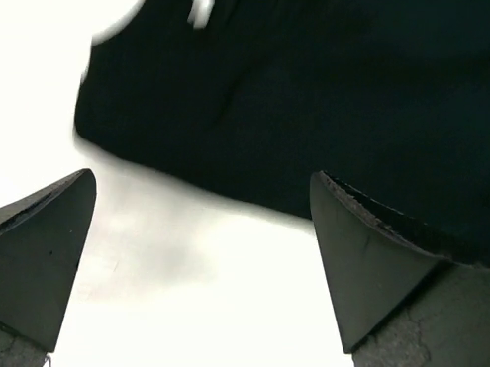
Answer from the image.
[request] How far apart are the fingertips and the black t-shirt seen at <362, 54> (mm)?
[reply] approximately 167 mm
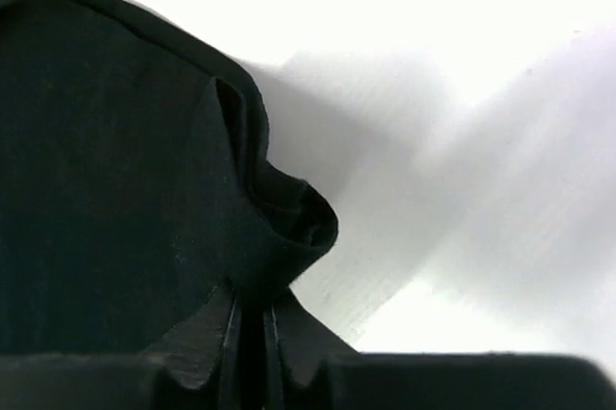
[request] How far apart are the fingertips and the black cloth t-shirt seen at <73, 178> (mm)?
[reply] approximately 101 mm
